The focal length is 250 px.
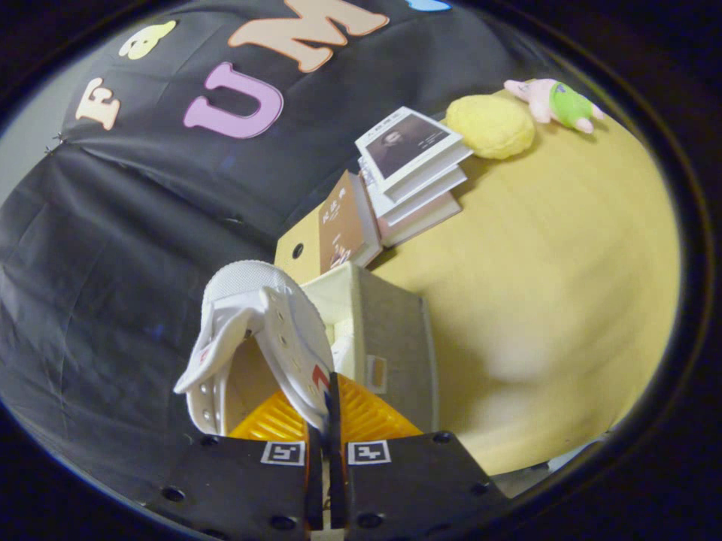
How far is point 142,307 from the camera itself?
0.563m

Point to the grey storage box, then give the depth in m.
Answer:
[395, 338], 0.257 m

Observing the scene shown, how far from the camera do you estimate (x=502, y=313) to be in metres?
0.283

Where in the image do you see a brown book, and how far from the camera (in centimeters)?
(341,225), 51.6 centimeters

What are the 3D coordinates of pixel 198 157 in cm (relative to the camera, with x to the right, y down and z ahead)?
(-58.8, -50.8, 69.0)

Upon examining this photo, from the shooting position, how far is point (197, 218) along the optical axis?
2.694 ft

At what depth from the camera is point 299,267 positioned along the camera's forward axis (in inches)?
28.41

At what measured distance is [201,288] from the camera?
2.517 ft

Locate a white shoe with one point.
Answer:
[260, 330]

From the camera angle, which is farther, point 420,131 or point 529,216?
point 420,131

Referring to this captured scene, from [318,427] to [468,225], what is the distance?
1.273ft

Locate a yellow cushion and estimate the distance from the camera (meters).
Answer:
(489,125), 0.295 meters

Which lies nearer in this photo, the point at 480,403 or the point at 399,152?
the point at 480,403

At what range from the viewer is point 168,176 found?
0.716m

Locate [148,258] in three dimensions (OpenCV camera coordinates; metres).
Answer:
(-0.740, -0.059, 0.632)

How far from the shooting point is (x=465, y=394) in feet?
0.857

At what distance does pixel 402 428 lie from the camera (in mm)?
82

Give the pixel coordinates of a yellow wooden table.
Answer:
(554,285)

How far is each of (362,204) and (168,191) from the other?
85.7 centimetres

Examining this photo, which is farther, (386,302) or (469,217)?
(469,217)

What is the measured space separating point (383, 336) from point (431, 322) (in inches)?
5.41

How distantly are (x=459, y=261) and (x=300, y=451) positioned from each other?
0.359 meters
